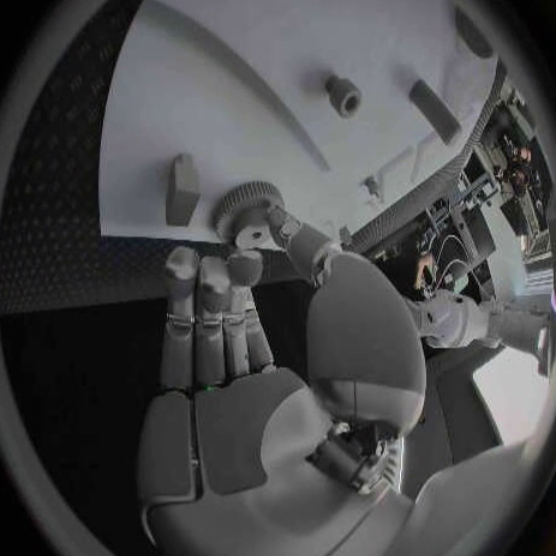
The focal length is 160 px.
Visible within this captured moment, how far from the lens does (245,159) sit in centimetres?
9.1

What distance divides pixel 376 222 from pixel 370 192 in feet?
0.781

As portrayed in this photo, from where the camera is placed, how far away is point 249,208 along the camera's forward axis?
0.375 feet

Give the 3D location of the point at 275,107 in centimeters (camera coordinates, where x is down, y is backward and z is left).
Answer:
(-7.3, -6.9, 0.1)

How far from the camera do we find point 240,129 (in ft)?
0.238

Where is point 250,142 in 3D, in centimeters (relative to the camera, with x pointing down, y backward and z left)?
(-6.4, -8.2, 1.6)

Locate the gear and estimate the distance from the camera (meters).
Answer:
(243, 211), 0.115 meters

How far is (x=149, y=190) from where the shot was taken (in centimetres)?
7.3

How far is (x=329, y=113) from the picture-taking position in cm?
7.2

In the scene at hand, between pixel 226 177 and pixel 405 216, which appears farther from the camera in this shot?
pixel 405 216

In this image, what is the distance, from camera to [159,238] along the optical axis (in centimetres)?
11.3

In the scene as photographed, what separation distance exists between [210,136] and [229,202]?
4.1cm

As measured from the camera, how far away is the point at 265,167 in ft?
0.340

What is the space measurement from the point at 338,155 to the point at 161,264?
184mm

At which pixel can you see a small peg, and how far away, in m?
[180, 186], 0.058 m

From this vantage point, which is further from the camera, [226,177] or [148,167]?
[226,177]

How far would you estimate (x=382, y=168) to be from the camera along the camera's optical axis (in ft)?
0.493

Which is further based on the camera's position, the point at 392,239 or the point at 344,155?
the point at 392,239
